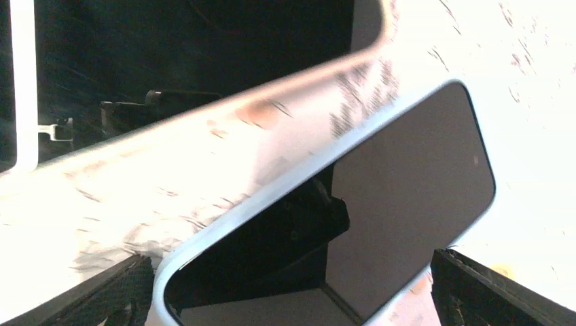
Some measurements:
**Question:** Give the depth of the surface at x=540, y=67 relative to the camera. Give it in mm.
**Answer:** 163

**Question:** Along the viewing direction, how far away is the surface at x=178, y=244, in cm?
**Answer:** 10.3

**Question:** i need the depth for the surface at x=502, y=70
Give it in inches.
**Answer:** 6.0

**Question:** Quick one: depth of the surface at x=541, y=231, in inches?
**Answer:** 7.2

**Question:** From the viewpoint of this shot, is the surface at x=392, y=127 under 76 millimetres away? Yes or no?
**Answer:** no

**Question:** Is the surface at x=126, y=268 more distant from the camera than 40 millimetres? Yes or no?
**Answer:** yes

